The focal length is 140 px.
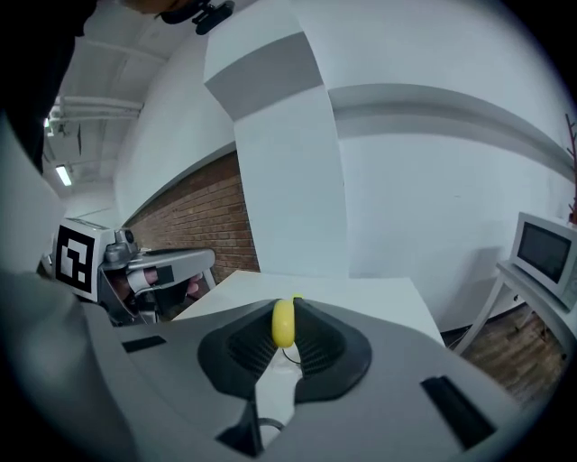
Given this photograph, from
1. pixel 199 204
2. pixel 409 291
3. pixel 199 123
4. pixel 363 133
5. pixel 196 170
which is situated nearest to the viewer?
pixel 409 291

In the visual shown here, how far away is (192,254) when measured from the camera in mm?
135

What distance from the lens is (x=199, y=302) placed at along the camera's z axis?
0.453 meters

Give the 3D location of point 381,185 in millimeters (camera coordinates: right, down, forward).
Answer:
(388, -194, 497)

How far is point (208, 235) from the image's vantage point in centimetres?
101.0

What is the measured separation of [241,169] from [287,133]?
9.56 inches

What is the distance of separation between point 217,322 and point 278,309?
47 mm

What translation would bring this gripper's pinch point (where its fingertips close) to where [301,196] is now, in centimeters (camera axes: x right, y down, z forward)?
(4.8, -17.7, 36.4)

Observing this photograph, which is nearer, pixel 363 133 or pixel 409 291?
pixel 409 291

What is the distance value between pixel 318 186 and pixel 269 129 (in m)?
0.287

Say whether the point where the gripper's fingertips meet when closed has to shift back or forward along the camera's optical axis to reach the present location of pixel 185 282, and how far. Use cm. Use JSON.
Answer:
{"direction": "forward", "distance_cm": 5.4}

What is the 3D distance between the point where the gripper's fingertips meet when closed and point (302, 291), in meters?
0.399

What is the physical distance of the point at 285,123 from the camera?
1.343 ft

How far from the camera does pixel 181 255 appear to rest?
0.124 m

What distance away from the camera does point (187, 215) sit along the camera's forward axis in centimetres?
105.7

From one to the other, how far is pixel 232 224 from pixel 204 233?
1.158ft

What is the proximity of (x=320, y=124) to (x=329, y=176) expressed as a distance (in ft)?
0.578

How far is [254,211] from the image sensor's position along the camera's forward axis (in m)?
0.566

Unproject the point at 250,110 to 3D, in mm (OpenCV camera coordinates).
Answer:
(-158, -482, 428)

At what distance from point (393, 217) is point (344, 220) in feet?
0.929

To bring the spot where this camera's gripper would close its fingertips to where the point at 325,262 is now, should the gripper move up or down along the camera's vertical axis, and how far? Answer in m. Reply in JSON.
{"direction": "down", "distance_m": 0.064}

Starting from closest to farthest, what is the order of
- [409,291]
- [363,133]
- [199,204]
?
[409,291] → [363,133] → [199,204]

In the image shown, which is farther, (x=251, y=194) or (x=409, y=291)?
(x=251, y=194)

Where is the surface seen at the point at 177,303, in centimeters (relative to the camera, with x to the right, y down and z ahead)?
(-17.7, 11.3, 16.3)

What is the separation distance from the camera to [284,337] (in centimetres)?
8.7

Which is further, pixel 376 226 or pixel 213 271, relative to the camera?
pixel 213 271

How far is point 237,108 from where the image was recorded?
1.385 ft
